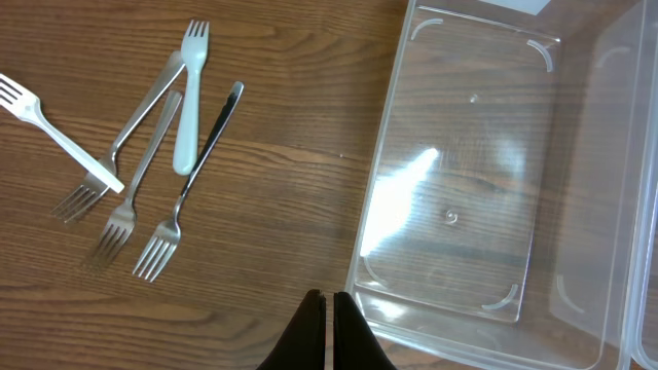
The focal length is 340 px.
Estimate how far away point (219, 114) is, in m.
0.324
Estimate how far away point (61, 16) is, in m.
0.335
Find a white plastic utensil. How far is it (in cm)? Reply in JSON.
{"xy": [195, 40], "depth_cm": 32.6}
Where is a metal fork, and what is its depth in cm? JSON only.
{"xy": [119, 226], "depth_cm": 30.8}
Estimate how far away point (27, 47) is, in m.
0.330
